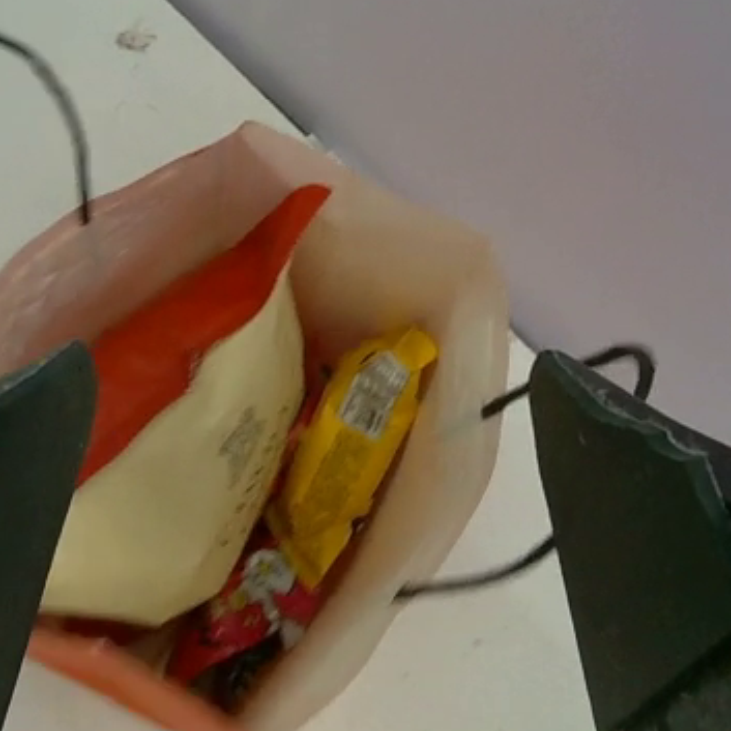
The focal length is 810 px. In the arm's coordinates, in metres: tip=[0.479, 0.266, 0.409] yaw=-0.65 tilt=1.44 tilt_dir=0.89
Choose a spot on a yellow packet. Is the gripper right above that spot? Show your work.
Yellow packet: at (351, 442)
Where the gripper would land: (208, 574)
Gap right in the image ≈ 0.061 m
Gap up in the image ≈ 0.065 m
Image right, in the arm's axes = (cos(yaw), sin(yaw)) = (cos(-0.65), sin(-0.65)) = (0.796, -0.605)
Image up, in the arm's axes = (-sin(yaw), cos(yaw)) = (0.605, 0.796)
Move = gap right * image right + gap up * image up = 0.061 * (0.796, -0.605) + 0.065 * (0.605, 0.796) = (0.088, 0.015) m
New position = tip + move = (0.479, 0.266) + (0.088, 0.015) = (0.567, 0.281) m
Length of the move = sqrt(0.088^2 + 0.015^2) = 0.089 m
Lined up (within 0.02 m)? 0.089 >= 0.02, so no
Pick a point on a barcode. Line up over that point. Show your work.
Barcode: at (373, 390)
Where the gripper would land: (208, 574)
Gap right in the image ≈ 0.068 m
Gap up in the image ≈ 0.086 m
Image right, in the arm's axes = (cos(yaw), sin(yaw)) = (cos(-0.65), sin(-0.65)) = (0.796, -0.605)
Image up, in the arm's axes = (-sin(yaw), cos(yaw)) = (0.605, 0.796)
Move = gap right * image right + gap up * image up = 0.068 * (0.796, -0.605) + 0.086 * (0.605, 0.796) = (0.106, 0.027) m
New position = tip + move = (0.479, 0.266) + (0.106, 0.027) = (0.585, 0.293) m
Length of the move = sqrt(0.106^2 + 0.027^2) = 0.109 m
Lined up already (within 0.02 m)? 0.109 >= 0.02, so no
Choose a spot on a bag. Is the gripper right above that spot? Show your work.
Bag: at (382, 266)
Where the gripper would land: (208, 574)
Gap right in the image ≈ 0.060 m
Gap up in the image ≈ 0.126 m
Image right, in the arm's axes = (cos(yaw), sin(yaw)) = (cos(-0.65), sin(-0.65)) = (0.796, -0.605)
Image up, in the arm's axes = (-sin(yaw), cos(yaw)) = (0.605, 0.796)
Move = gap right * image right + gap up * image up = 0.060 * (0.796, -0.605) + 0.126 * (0.605, 0.796) = (0.124, 0.064) m
New position = tip + move = (0.479, 0.266) + (0.124, 0.064) = (0.603, 0.330) m
Length of the move = sqrt(0.124^2 + 0.064^2) = 0.140 m
Lined up (within 0.02 m)? 0.140 >= 0.02, so no
